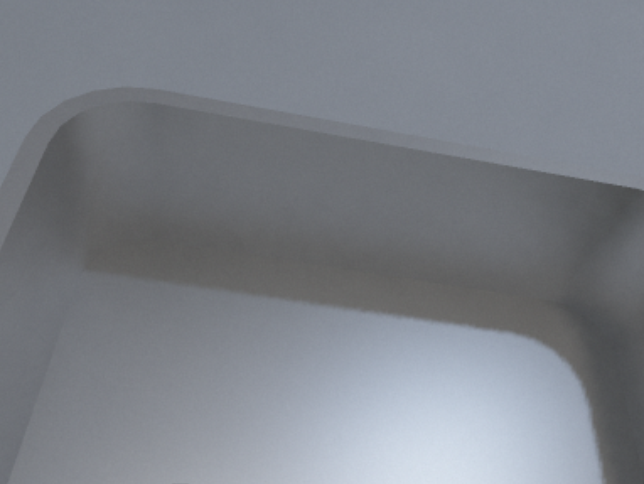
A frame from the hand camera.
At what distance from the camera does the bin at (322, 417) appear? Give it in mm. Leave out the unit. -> 188
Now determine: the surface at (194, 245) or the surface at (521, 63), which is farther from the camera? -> surface at (521, 63)
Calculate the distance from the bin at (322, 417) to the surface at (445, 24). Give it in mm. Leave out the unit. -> 223
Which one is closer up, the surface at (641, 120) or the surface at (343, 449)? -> surface at (343, 449)
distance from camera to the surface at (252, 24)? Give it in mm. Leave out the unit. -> 307
